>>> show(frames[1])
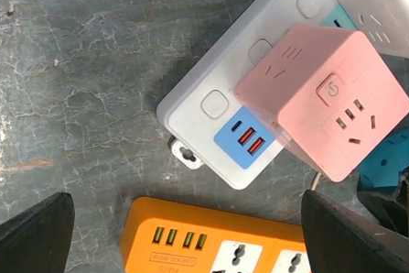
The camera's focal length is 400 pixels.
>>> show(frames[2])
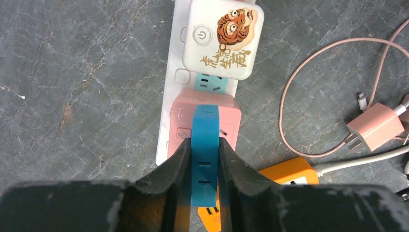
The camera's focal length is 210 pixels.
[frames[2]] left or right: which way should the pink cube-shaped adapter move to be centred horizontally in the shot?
left
